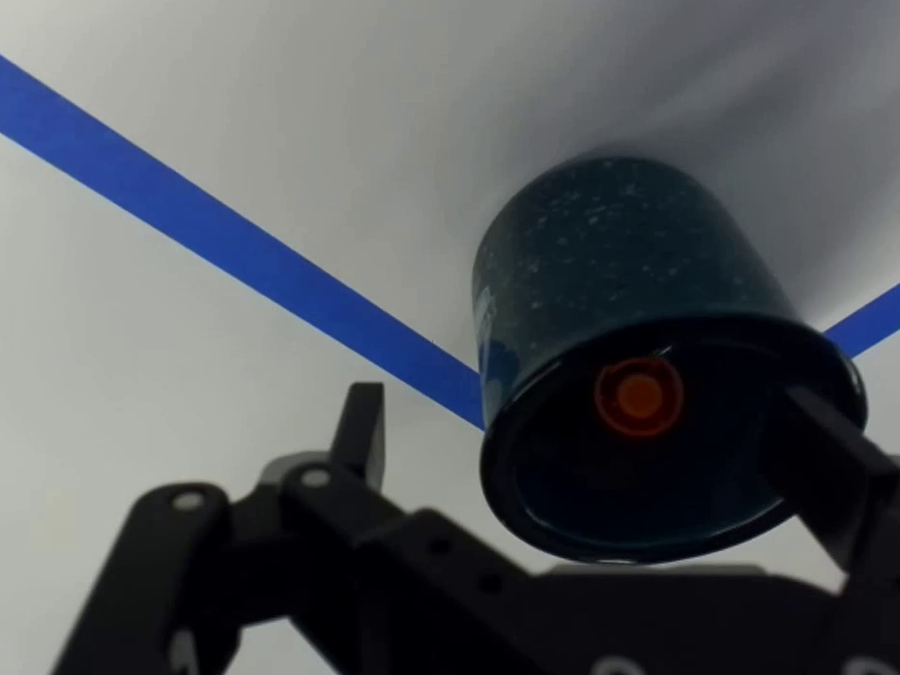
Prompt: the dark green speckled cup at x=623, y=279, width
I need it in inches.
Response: A grasp on the dark green speckled cup at x=623, y=279 requires a jaw opening of about 3.9 inches.

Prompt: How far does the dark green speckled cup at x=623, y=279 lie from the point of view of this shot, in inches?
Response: The dark green speckled cup at x=623, y=279 sits 7.3 inches from the camera.

